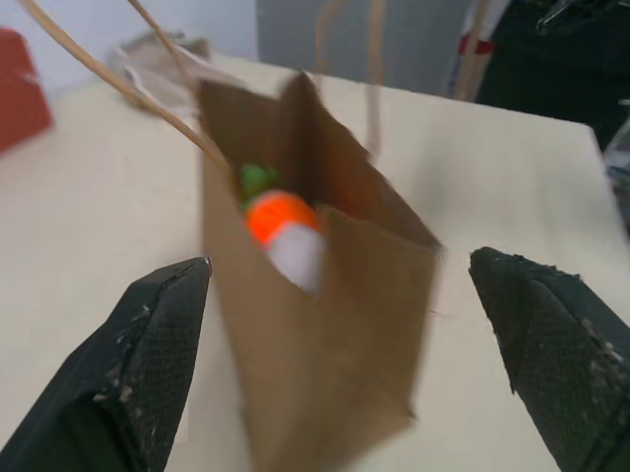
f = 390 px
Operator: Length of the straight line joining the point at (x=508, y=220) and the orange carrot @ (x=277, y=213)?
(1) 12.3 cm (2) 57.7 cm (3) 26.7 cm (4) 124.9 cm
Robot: (3)
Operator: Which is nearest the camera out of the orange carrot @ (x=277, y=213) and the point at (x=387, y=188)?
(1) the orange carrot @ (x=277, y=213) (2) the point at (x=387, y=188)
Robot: (2)
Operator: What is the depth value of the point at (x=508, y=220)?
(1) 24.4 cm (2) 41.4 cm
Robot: (2)
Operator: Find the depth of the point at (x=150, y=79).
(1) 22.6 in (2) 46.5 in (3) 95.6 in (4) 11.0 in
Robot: (1)
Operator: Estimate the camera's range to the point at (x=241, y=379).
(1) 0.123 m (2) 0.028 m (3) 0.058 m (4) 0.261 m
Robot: (4)
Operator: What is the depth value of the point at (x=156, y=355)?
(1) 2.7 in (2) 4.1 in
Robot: (1)
